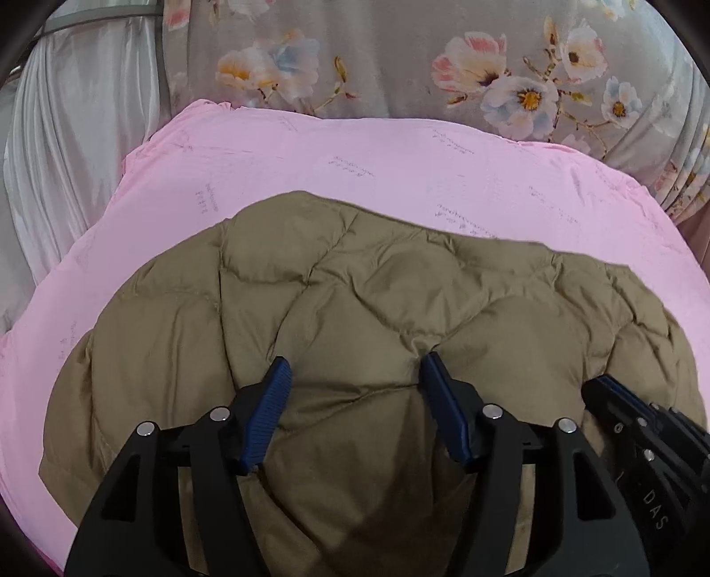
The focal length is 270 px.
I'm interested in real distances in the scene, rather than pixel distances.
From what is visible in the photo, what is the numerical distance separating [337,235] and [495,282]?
0.105 metres

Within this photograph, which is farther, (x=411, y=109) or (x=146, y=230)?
(x=411, y=109)

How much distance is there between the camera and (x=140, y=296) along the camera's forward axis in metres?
0.134

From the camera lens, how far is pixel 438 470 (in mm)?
84

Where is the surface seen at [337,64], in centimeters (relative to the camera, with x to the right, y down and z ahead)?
(-3.9, -51.2, 46.9)

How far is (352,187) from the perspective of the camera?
36.2 cm

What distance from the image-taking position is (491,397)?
3.87 inches

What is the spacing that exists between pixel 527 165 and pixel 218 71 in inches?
30.63

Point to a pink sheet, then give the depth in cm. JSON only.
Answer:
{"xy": [400, 151], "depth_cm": 44.9}

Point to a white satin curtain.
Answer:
(80,133)

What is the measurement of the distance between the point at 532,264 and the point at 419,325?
0.358ft

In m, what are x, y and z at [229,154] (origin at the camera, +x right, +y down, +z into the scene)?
(-0.221, -0.235, 0.405)

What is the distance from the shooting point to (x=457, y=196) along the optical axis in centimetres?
35.6

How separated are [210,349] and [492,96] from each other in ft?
2.401

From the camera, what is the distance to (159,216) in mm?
315

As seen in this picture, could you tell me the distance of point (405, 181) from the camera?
1.248 feet

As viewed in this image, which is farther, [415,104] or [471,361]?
[415,104]

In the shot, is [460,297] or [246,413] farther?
[460,297]

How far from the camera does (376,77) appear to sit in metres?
0.491

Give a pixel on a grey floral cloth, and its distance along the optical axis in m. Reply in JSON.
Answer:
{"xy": [400, 58], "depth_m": 0.442}
